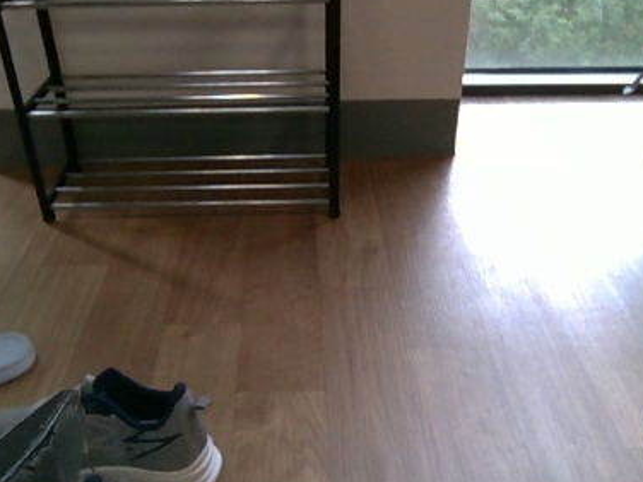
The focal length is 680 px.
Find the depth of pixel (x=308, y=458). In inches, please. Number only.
29.5
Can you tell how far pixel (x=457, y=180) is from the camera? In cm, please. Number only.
131.5
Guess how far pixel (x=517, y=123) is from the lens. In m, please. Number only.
1.563
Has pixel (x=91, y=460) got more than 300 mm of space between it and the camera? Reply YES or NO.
YES.
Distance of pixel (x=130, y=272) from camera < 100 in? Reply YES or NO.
YES.
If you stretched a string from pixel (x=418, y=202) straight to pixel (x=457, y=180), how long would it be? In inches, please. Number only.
4.8
